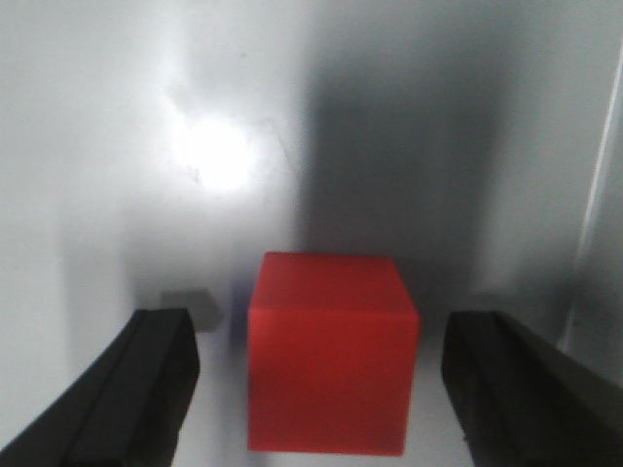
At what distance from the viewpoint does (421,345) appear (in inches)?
5.43

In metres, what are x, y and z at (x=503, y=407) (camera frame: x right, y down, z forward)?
(0.036, 0.035, 0.090)

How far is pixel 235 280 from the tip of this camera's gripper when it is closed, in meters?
0.029

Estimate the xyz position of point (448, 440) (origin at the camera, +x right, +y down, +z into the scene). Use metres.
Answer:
(0.042, 0.068, 0.148)

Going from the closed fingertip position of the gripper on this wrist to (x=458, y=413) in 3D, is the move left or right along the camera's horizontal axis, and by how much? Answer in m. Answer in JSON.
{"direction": "right", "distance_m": 0.033}

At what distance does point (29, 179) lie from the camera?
0.130 m

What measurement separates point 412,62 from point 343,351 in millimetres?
71

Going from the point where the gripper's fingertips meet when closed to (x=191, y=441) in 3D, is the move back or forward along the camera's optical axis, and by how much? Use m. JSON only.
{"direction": "forward", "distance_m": 0.031}

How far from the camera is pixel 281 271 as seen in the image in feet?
0.393

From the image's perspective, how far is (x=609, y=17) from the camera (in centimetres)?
11.3

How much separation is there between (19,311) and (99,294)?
0.082 feet

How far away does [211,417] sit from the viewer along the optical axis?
5.85 inches

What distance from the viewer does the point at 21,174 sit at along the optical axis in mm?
129

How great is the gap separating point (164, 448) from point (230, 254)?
0.051 m

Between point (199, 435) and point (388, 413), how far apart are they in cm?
7.3

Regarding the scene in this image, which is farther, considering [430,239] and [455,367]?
[430,239]

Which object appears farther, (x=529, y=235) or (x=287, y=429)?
(x=529, y=235)

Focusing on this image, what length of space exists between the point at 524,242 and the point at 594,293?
2.5cm

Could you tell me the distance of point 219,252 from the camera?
134 mm

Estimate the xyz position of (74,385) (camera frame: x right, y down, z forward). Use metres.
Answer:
(-0.043, 0.031, 0.087)

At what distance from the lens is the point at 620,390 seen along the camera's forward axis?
0.082 meters

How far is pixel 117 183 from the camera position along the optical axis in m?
0.129

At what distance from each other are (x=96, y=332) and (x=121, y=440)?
73mm

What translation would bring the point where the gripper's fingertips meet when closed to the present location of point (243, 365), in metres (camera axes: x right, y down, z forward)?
(-0.020, 0.014, 0.022)
